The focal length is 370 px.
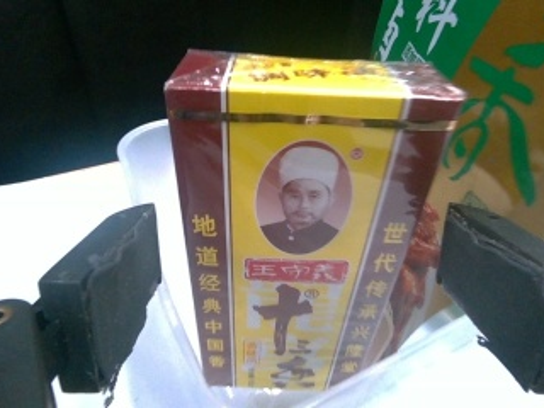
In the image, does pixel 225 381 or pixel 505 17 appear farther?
pixel 225 381

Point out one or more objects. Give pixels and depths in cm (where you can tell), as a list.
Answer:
- clear tub (148, 167)
- pouch (521, 102): 10.2 cm

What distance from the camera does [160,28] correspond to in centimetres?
99.1

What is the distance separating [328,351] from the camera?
4.75 inches

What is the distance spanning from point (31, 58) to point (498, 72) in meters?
1.066

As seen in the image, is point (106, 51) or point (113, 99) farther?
point (113, 99)

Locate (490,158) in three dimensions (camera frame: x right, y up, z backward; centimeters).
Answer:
(6.7, 1.4, -11.3)

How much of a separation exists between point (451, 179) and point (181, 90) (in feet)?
0.310

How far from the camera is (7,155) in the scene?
39.16 inches

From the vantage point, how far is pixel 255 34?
1.113 m

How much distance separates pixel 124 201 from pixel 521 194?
0.875ft

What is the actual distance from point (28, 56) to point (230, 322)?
105.0 centimetres

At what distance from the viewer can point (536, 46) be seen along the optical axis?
96 mm

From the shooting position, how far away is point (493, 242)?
0.077 metres

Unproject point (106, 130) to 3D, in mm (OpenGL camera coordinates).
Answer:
(-494, 220, -1092)

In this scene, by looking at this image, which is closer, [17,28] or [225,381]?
[225,381]

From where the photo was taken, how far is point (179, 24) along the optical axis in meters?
1.008

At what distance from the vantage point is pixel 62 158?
3.531ft
